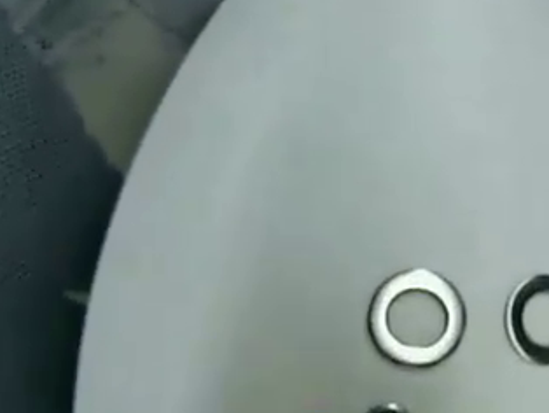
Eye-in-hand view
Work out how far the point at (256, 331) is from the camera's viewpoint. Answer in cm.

13.5

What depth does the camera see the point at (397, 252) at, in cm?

13.3

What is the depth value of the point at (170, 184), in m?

0.176

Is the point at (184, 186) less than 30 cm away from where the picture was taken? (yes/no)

yes

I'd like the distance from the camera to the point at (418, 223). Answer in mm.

136

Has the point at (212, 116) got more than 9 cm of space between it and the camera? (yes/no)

yes

